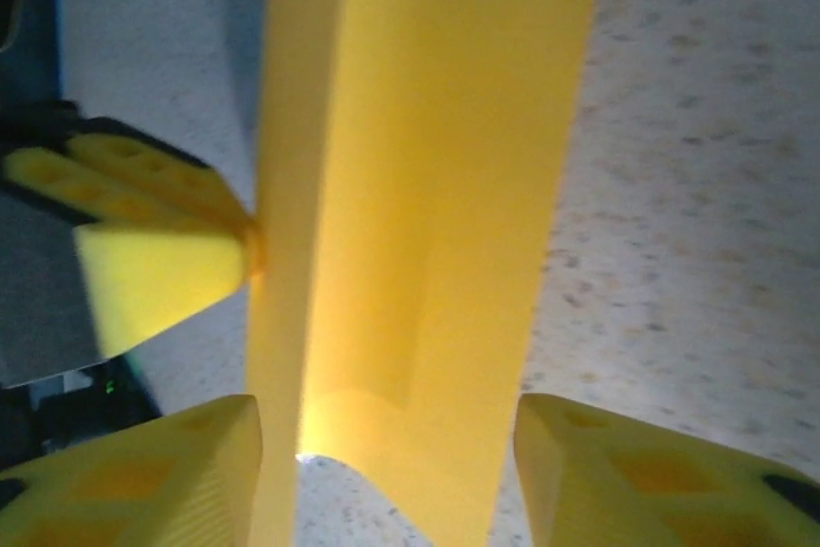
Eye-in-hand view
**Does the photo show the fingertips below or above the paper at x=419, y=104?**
below

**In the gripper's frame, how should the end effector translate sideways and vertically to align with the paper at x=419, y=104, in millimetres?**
11 millimetres to the right, 28 millimetres up

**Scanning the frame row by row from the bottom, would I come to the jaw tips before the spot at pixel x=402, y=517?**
no

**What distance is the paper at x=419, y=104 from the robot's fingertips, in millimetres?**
about 111 millimetres

